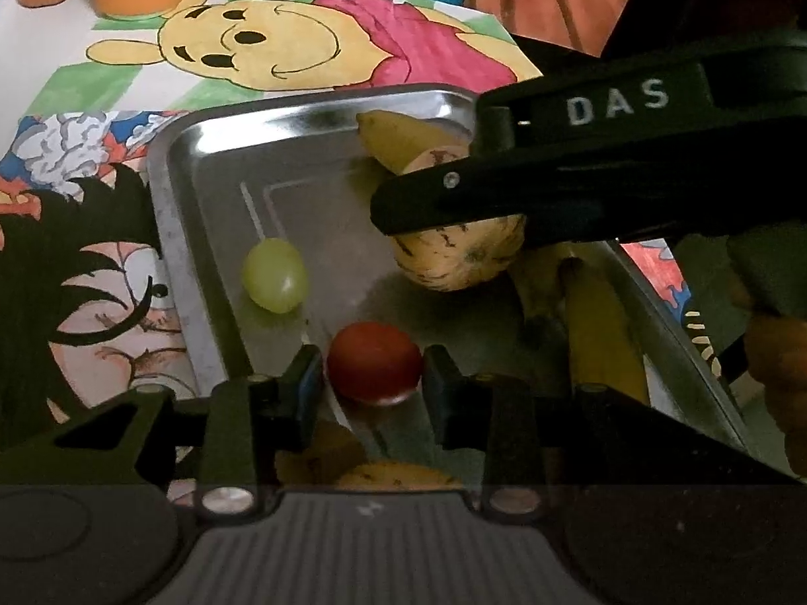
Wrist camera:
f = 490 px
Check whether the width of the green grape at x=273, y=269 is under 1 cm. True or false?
false
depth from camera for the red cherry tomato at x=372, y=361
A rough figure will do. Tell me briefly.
Close to 15 cm.
